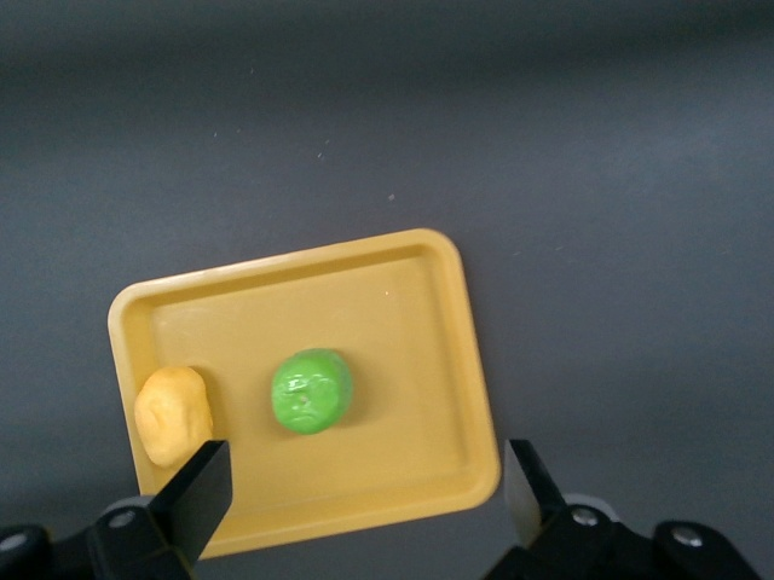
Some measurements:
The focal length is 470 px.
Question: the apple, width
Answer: Roughly 7 centimetres

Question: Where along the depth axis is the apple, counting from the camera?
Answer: Roughly 38 centimetres

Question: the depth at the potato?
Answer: Roughly 39 centimetres

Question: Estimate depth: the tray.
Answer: Roughly 45 centimetres

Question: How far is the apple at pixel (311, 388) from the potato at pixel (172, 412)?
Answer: Roughly 12 centimetres

